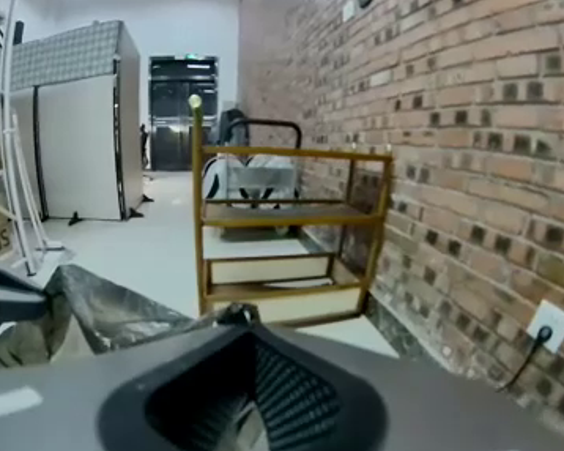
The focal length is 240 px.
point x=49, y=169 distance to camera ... 157 centimeters
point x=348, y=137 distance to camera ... 111 centimeters
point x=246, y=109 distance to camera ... 373 centimeters
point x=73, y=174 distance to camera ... 163 centimeters
